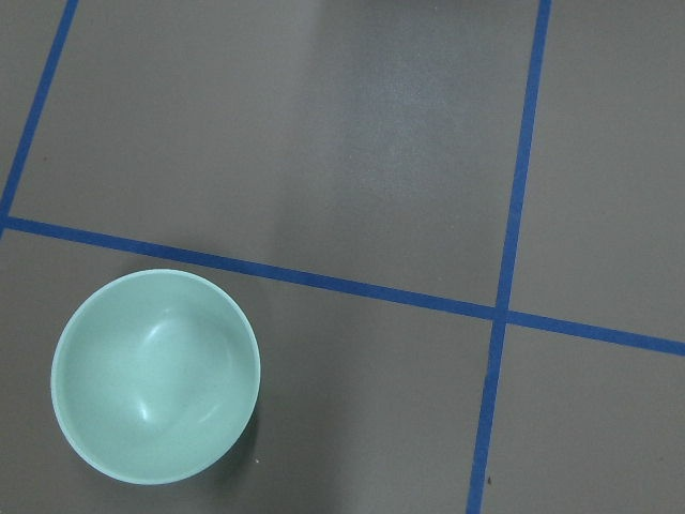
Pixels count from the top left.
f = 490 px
Q1. Find the distance between point (x=204, y=170) and point (x=536, y=395). Answer in mm.
A1. 311 mm.

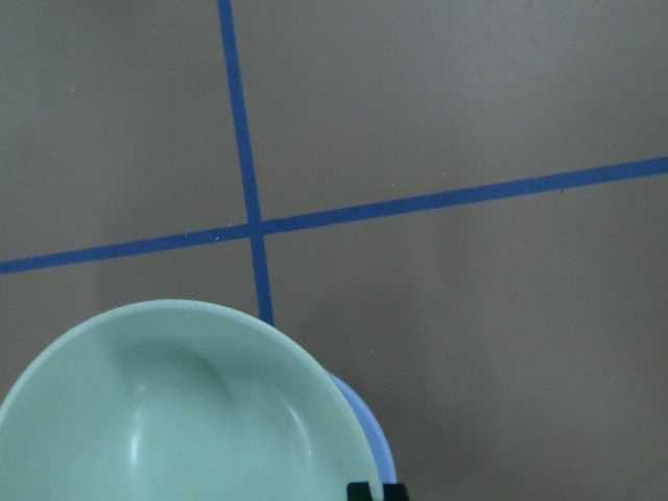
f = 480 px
Q2. Find the distance between point (x=664, y=189) and point (x=381, y=285). Answer in mm.
A2. 180 mm.

